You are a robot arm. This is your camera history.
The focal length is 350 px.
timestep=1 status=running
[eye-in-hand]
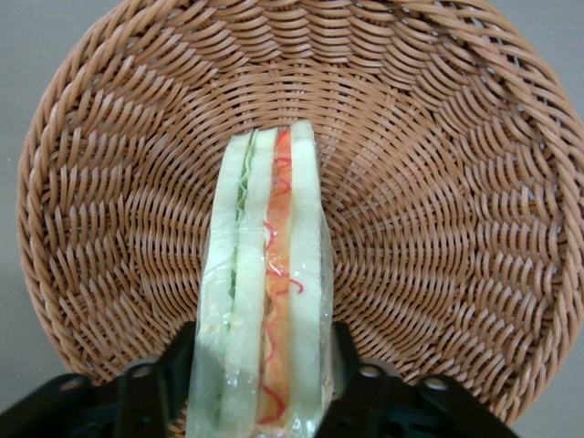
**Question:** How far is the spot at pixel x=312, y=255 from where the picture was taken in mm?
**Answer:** Estimated at 147 mm.

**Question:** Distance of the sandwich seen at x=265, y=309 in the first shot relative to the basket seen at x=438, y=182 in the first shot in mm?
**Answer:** ~128 mm

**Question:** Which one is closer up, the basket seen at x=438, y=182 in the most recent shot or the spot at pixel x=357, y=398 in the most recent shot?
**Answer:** It looks like the spot at pixel x=357, y=398 in the most recent shot is nearer.

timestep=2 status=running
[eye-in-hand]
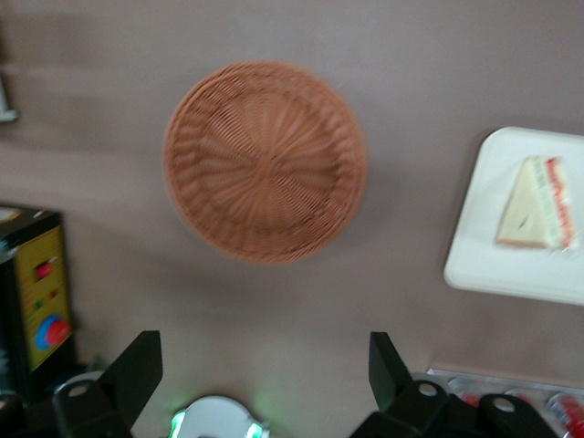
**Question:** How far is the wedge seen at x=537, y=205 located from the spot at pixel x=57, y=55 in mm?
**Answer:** Approximately 773 mm.

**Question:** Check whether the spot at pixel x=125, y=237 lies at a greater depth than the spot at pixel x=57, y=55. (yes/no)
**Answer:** Yes

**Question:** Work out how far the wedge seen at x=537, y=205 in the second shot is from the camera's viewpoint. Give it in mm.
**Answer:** Looks like 555 mm.

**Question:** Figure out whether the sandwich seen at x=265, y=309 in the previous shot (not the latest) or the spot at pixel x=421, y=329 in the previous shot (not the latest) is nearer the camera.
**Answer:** The sandwich seen at x=265, y=309 in the previous shot (not the latest) is closer to the camera.

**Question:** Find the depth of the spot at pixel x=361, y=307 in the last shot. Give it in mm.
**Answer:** About 641 mm from the camera.

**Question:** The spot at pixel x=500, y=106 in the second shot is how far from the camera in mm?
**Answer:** 511 mm.

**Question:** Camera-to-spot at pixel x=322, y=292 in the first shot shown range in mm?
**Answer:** Roughly 144 mm from the viewpoint.

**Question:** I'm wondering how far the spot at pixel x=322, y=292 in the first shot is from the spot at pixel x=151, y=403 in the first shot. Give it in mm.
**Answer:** It comes to 74 mm.

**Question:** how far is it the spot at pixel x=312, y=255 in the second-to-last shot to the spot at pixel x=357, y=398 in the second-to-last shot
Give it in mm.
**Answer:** I get 61 mm.

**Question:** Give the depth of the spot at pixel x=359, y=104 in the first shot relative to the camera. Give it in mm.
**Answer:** I'd say 195 mm.

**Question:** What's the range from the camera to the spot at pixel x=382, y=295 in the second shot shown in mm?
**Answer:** Maybe 629 mm.

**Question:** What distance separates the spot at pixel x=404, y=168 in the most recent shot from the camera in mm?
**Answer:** About 551 mm from the camera.

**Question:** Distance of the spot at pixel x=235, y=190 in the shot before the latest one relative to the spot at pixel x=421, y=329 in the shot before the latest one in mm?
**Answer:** approx 152 mm

